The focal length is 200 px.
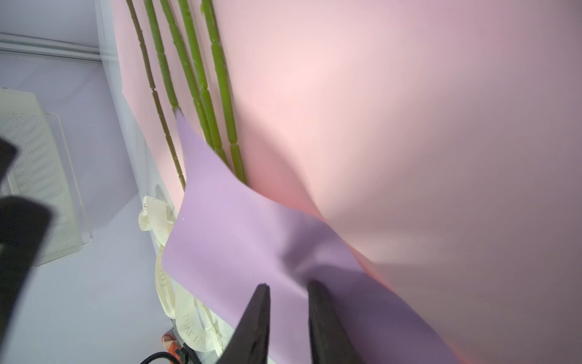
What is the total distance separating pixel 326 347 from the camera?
0.197 feet

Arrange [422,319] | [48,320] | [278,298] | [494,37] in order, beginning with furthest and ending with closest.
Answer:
1. [48,320]
2. [278,298]
3. [422,319]
4. [494,37]

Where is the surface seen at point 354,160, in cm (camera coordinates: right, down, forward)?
(2.2, -0.5, 6.7)

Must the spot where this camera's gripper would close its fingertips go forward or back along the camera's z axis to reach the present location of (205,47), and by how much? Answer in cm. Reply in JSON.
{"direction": "forward", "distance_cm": 2.9}

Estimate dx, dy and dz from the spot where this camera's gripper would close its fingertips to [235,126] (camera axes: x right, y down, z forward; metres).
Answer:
(-0.028, -0.077, 0.022)

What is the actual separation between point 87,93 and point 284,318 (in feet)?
2.55

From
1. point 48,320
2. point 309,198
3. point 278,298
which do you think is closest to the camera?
point 309,198

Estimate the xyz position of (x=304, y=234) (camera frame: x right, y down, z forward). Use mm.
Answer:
(7, 23, 86)

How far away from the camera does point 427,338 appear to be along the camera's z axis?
0.06 metres

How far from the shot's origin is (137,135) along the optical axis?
382mm

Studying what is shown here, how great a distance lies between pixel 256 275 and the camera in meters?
0.12

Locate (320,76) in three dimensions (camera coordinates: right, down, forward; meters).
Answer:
(0.011, -0.031, 0.067)

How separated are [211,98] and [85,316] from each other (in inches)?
28.39

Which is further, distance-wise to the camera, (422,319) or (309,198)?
(309,198)

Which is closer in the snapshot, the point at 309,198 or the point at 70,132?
the point at 309,198

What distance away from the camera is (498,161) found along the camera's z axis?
4.3cm

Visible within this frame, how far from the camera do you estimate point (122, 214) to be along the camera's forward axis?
1.936 ft

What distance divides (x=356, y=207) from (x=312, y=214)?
0.02 meters

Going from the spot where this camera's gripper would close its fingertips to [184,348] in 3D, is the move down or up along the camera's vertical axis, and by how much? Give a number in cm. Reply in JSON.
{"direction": "down", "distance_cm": 29.5}

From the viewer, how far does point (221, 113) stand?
0.408 feet

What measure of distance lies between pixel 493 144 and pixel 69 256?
0.78 metres

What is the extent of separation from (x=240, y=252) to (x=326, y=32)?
0.356ft

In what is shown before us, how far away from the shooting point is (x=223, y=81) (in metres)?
0.11

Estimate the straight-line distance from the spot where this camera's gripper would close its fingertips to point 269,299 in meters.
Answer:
0.009

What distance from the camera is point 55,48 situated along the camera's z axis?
528 mm

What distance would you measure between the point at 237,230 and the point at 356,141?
0.08m
